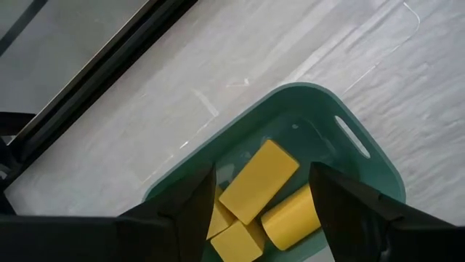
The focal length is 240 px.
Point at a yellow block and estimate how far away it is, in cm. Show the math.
Pixel: (272, 167)
Endpoints: (231, 212), (284, 151)
Apparent size = sqrt((284 - 231)^2 + (212 - 151)^2) = 81 px
True size: about 6.1 cm
Depth = focal length * true size / apparent size = 240 * 6.1 / 81 = 18.1 cm
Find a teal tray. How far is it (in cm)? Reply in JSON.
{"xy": [301, 116], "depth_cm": 19.4}
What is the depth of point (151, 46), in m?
0.232
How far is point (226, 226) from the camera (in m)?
0.180
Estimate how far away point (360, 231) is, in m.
0.067
